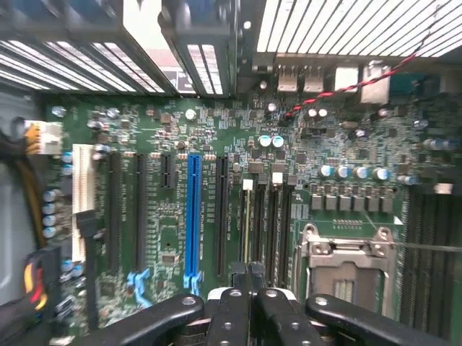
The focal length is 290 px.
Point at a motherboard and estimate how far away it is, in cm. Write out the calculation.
Location: (198, 185)
Edges: (47, 214), (455, 208)
Size in pixels = √((455 - 47)² + (214 - 208)²) = 408 px
Actual size ≈ 30.8 cm
Depth = focal length × actual size / size in pixels = 290 × 30.8 / 408 = 21.9 cm
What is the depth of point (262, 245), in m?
0.214
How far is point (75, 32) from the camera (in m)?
0.107
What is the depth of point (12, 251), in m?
0.197
